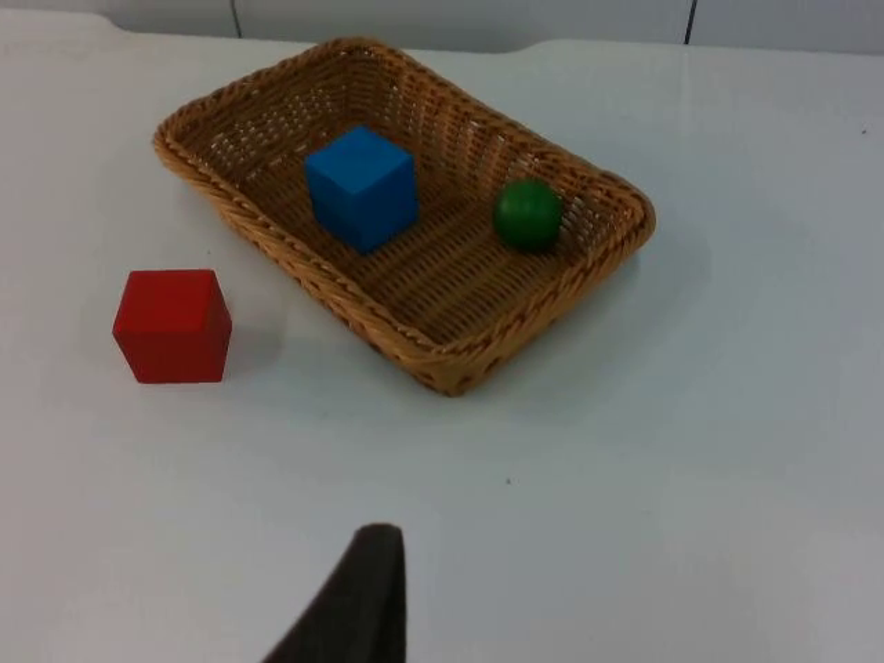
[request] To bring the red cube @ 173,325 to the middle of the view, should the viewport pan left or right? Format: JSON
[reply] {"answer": "left"}
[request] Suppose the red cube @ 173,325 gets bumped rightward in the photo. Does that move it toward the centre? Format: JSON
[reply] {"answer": "yes"}
